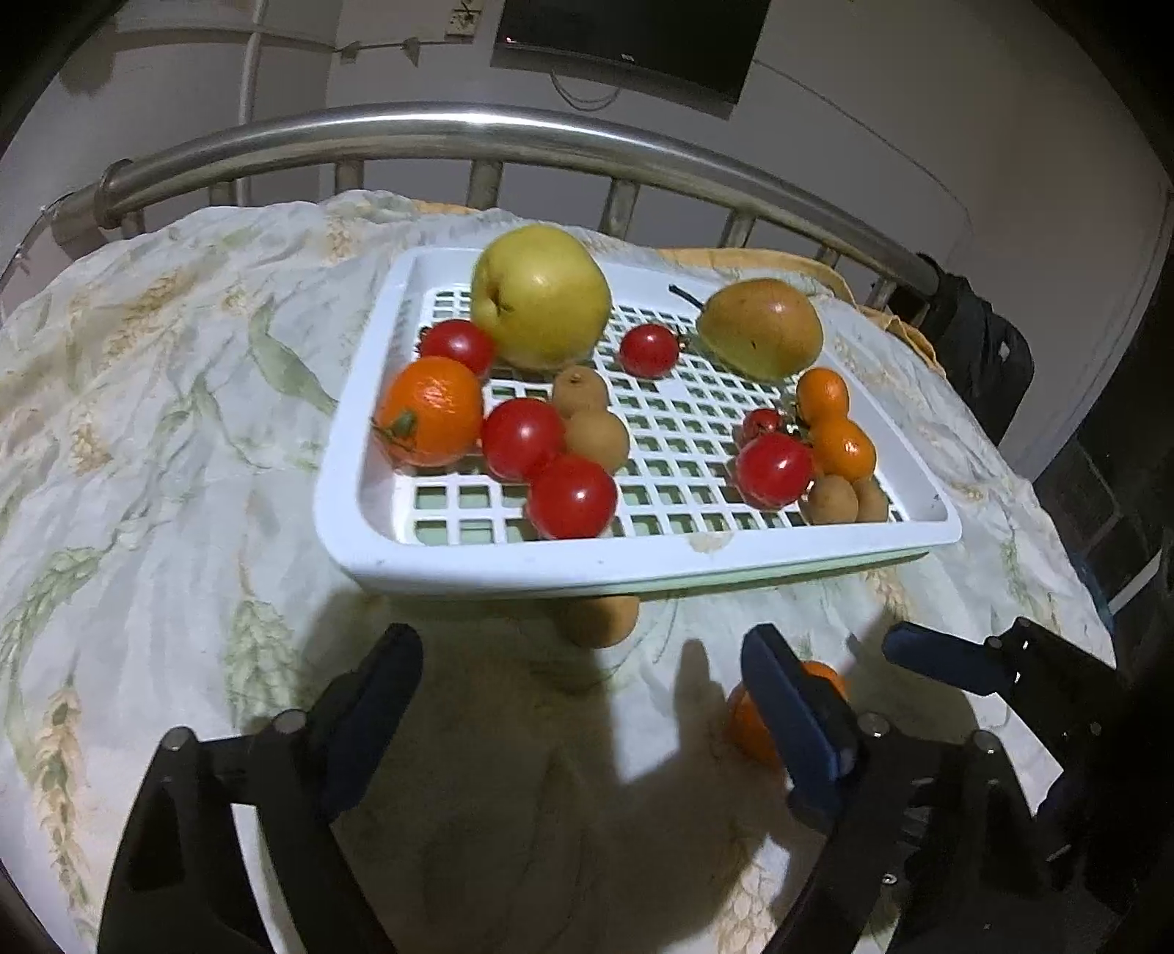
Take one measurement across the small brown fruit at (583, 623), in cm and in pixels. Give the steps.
Real size ≈ 2.7 cm
Edges: (553, 625), (637, 621)
Size in pixels = √((637 − 553)² + (625 − 621)²) = 84 px
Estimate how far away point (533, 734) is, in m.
0.116
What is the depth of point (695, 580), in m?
0.132
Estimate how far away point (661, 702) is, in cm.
13.2
